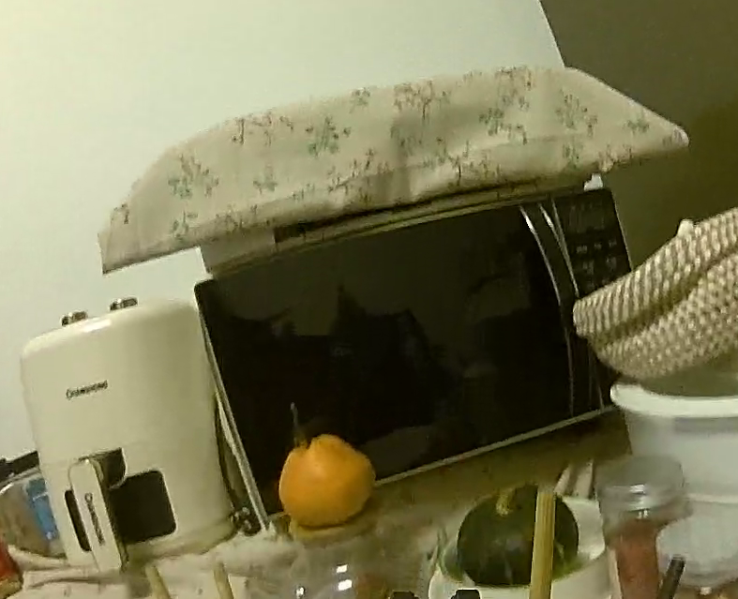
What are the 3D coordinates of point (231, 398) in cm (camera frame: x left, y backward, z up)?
(13.0, -52.5, -8.8)

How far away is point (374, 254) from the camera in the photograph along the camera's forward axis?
0.551 metres

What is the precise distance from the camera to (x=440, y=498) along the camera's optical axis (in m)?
0.565

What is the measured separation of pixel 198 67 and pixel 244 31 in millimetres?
96

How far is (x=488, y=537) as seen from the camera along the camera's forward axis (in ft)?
1.314

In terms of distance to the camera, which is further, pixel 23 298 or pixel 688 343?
pixel 23 298

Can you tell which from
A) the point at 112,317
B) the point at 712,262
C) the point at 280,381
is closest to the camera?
the point at 712,262

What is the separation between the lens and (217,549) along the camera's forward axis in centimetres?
55.5

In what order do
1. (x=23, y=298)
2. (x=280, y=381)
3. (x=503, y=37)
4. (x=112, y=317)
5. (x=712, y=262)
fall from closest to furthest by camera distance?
(x=712, y=262)
(x=280, y=381)
(x=112, y=317)
(x=23, y=298)
(x=503, y=37)

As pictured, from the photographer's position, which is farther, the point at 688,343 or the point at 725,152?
the point at 725,152

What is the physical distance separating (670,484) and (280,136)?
1.458 ft

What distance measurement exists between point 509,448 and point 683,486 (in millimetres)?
295

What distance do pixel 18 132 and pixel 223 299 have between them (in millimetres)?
641

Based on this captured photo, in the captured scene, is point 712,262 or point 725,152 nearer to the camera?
point 712,262

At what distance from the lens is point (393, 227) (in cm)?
55.6

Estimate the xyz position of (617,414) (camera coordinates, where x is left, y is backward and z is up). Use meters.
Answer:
(-0.283, -0.607, -0.123)

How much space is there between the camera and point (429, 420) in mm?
546

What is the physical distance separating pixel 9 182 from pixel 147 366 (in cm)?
52.5

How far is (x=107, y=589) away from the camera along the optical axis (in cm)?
52.9

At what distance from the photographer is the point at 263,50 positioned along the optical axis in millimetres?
895

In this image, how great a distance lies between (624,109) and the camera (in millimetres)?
550

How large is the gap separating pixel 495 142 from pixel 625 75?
15.12 inches

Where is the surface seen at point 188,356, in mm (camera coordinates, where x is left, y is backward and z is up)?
(206, -641, -57)
